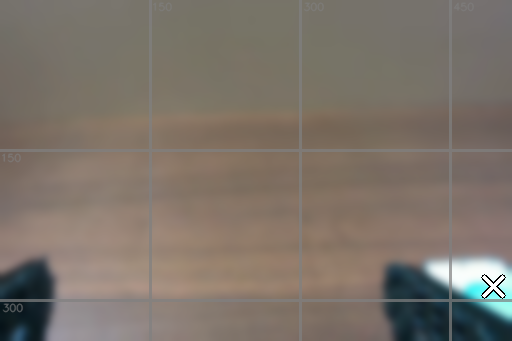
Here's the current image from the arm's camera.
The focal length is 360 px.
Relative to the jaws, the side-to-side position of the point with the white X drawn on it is 21.5 cm to the right.
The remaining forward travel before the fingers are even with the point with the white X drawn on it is 13.5 cm.
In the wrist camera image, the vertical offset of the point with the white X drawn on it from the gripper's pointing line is 14.5 cm down.
